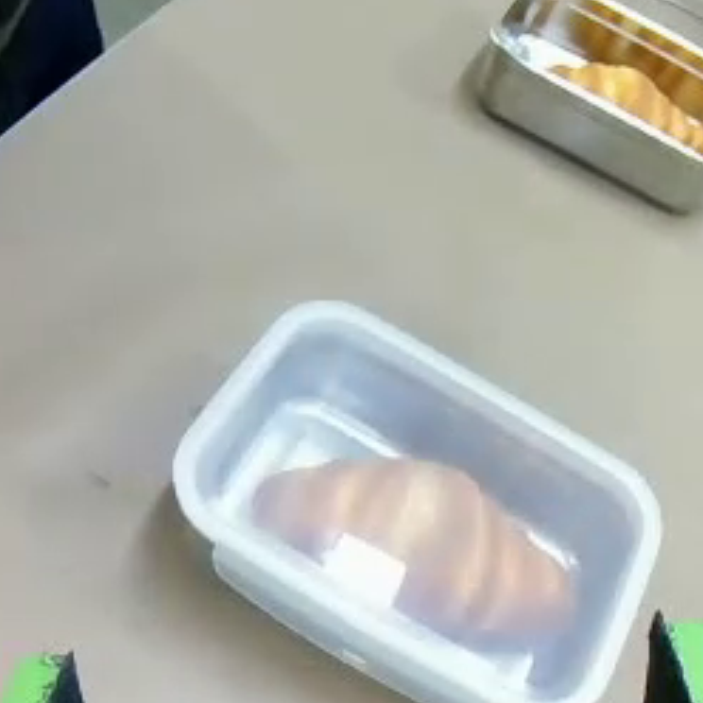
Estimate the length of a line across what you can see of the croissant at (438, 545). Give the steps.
Real size ~ 13.4 cm
Opposite edges: (309, 469), (565, 621)
Apparent size = sqrt((565 - 309)**2 + (621 - 469)**2) = 298 px
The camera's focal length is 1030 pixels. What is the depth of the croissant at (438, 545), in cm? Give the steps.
Distance from the camera = focal length * real size / apparent size = 1030 * 13.4 / 298 = 46.3 cm
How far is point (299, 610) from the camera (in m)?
0.395
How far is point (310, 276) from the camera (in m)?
0.551
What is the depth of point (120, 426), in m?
0.467
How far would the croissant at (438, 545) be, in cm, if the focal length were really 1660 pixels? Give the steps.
Distance from the camera = focal length * real size / apparent size = 1660 * 13.4 / 298 = 74.6 cm
